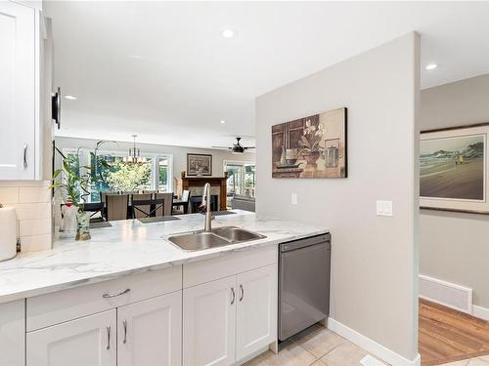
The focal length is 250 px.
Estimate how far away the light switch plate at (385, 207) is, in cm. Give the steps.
Edges: (375, 208), (392, 208)
True size ≈ 12.3 cm
Apparent size = 392 - 375 = 17 px
Depth = focal length · true size / apparent size = 250 · 12.3 / 17 = 180.9 cm
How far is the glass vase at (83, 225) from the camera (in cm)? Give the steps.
Edges: (83, 211), (83, 240)
True size ≈ 19.9 cm
Apparent size = 240 - 211 = 29 px
Depth = focal length · true size / apparent size = 250 · 19.9 / 29 = 171.6 cm
